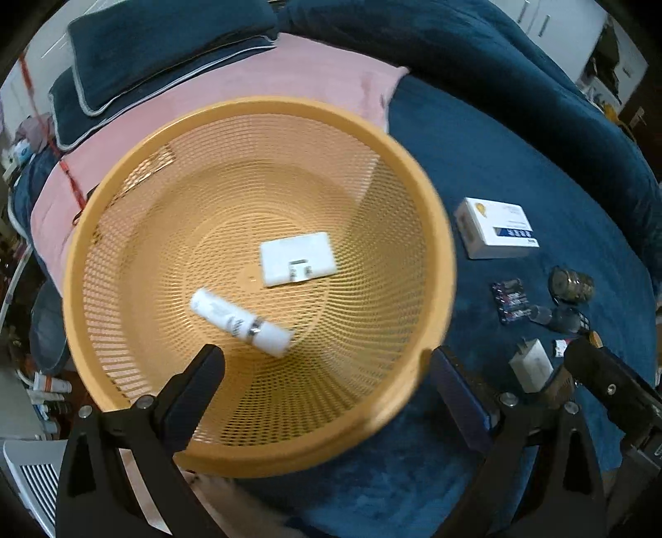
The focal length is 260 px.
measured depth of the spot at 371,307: 19.8 centimeters
